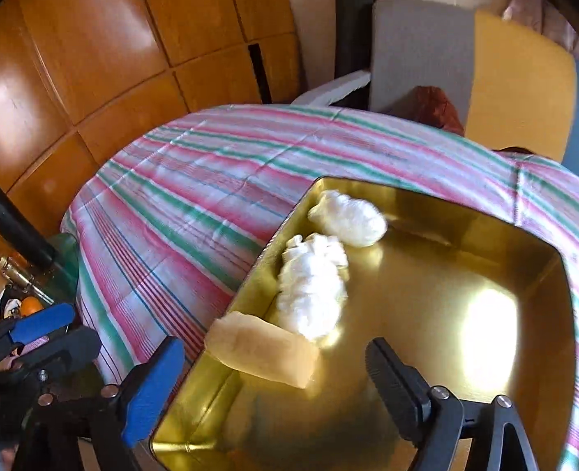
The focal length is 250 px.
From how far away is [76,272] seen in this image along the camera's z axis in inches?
11.98

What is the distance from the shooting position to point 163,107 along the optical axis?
729 millimetres

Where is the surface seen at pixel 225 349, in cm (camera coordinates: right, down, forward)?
(-3.7, 6.5, 13.3)

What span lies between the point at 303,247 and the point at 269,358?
9.8 cm

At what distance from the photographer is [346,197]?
8.95 inches

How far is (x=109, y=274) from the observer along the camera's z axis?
27.5 centimetres

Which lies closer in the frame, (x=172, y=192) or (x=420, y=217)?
(x=420, y=217)

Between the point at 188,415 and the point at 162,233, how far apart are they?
0.245 meters

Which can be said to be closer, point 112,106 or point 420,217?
point 420,217

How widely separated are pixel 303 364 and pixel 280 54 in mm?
1292

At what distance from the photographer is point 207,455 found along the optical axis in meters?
0.129

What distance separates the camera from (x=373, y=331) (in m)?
0.184

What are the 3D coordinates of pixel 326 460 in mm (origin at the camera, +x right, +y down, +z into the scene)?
(30, 154, 122)

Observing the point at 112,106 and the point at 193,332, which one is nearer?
the point at 193,332

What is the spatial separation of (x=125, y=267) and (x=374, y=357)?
0.313 m

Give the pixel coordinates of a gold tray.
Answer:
[539, 277]

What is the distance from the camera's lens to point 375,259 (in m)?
0.229

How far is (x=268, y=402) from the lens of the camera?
6.25 inches
